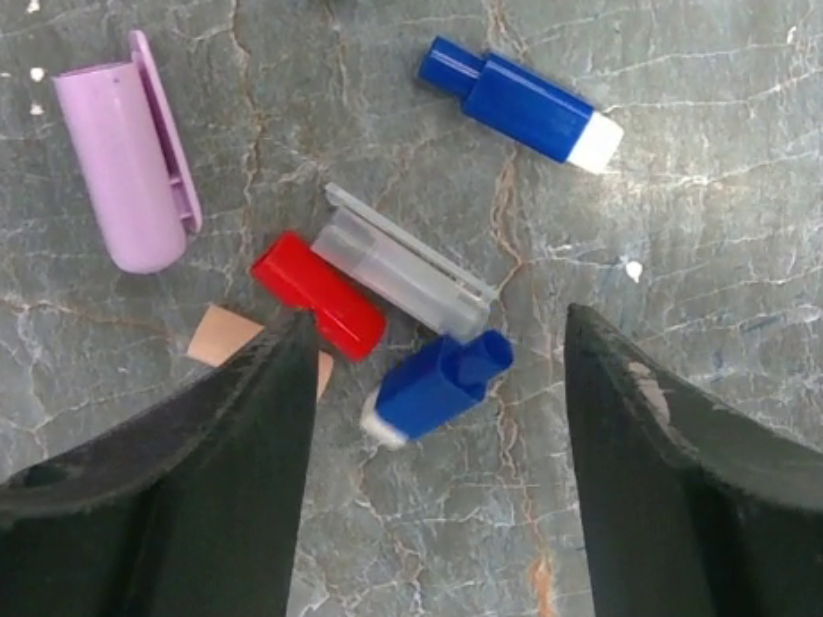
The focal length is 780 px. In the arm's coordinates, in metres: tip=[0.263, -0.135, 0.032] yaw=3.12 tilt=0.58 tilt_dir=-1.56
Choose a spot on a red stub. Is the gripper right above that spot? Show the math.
Red stub: pixel (297, 278)
Going straight down, the gripper lands at: (442, 292)
Gap right in the image ≈ -0.030 m
Gap up in the image ≈ 0.003 m
Image right, in the arm's axes = (cos(yaw), sin(yaw)) = (cos(3.12), sin(3.12)) = (-1.000, 0.022)
Image up, in the arm's axes = (-sin(yaw), cos(yaw)) = (-0.022, -1.000)
Move = gap right × image right + gap up × image up = -0.030 × (-1.000, 0.022) + 0.003 × (-0.022, -1.000) = (0.030, -0.004) m
Goal = tip + move = (0.263, -0.135) + (0.030, -0.004) = (0.293, -0.139) m
Length of the move = √(0.030² + (-0.004)²) = 0.030 m
Lined up (within 0.02 m)? 0.030 ≥ 0.02, so no
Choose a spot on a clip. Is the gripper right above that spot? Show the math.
Clip: pixel (113, 104)
Going straight down, the gripper lands at: (442, 292)
Gap right in the image ≈ -0.059 m
Gap up in the image ≈ 0.042 m
Image right, in the arm's axes = (cos(yaw), sin(yaw)) = (cos(3.12), sin(3.12)) = (-1.000, 0.022)
Image up, in the arm's axes = (-sin(yaw), cos(yaw)) = (-0.022, -1.000)
Move = gap right × image right + gap up × image up = -0.059 × (-1.000, 0.022) + 0.042 × (-0.022, -1.000) = (0.058, -0.043) m
Goal = tip + move = (0.263, -0.135) + (0.058, -0.043) = (0.321, -0.178) m
Length of the move = √(0.058² + (-0.043)²) = 0.072 m
Lined up (within 0.02 m)? 0.072 ≥ 0.02, so no
